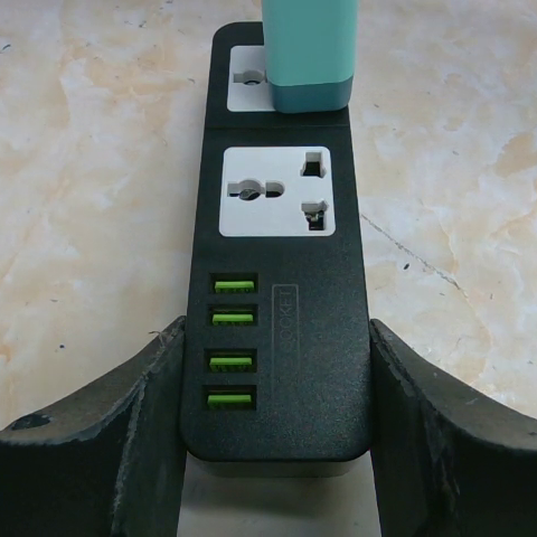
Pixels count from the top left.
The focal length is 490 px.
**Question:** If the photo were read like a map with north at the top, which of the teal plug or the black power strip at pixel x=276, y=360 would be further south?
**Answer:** the black power strip

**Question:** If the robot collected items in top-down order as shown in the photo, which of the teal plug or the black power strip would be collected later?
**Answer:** the black power strip

